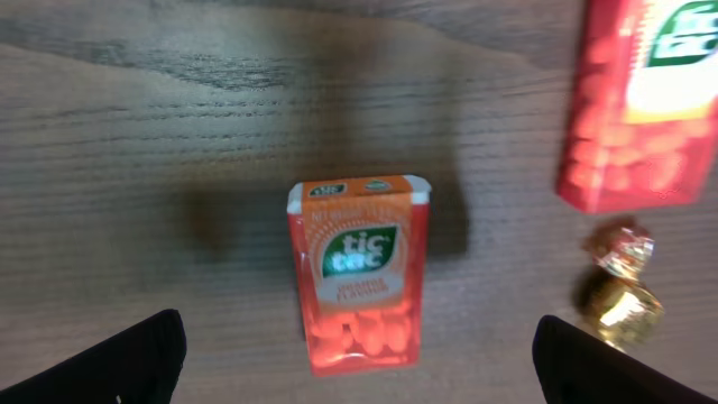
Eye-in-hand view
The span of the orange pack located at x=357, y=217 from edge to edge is 3.6 cm.
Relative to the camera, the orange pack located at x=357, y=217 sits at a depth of 9.8 cm.
